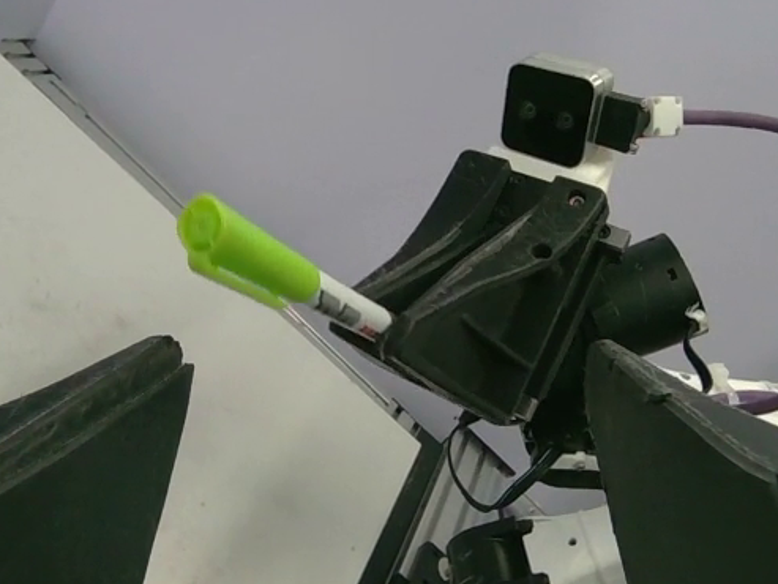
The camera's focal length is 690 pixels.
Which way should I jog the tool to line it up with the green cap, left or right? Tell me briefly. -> Left, I think.
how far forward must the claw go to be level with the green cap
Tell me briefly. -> Around 0.3 inches to go.
